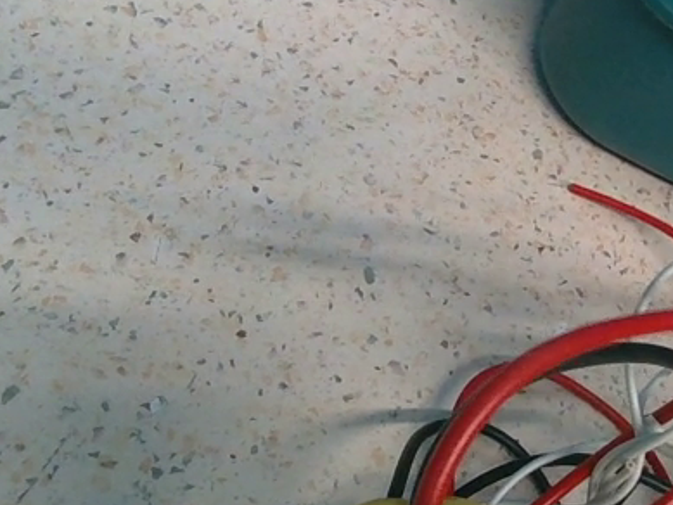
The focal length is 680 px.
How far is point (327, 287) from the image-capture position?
0.626 ft

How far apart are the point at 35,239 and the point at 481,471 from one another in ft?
0.42

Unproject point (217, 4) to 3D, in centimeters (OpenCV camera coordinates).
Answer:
(-3.9, -8.2, 23.2)

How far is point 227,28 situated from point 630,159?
0.15m

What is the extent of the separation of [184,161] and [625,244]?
5.83 inches

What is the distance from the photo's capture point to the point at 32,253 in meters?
0.18

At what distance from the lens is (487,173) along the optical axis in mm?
226

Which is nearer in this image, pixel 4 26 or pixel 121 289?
pixel 121 289

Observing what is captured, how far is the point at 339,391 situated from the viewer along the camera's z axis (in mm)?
177

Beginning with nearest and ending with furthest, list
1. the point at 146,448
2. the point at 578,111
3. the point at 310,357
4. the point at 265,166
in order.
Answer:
the point at 146,448 < the point at 310,357 < the point at 265,166 < the point at 578,111

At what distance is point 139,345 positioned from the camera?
0.17 metres

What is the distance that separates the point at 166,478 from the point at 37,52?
0.419ft

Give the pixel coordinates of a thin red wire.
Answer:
(668,320)

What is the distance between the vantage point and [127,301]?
17.5 cm

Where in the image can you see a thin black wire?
[615,360]

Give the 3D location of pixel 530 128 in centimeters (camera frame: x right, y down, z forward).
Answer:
(7.1, -4.5, 24.2)

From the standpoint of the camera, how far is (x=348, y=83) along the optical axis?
23.0cm

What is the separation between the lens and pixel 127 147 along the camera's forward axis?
19.7cm

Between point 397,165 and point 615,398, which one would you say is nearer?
point 615,398
